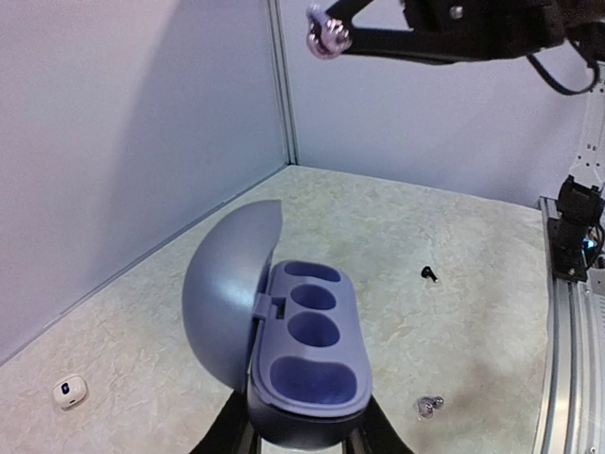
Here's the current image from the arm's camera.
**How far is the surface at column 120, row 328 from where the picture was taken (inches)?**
17.4 inches

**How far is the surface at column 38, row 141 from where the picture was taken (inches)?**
16.0 inches

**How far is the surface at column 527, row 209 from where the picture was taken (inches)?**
23.7 inches

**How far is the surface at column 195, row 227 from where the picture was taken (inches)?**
27.5 inches

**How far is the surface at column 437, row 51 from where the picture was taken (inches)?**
4.6 inches

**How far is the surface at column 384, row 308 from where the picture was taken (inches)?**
17.0 inches

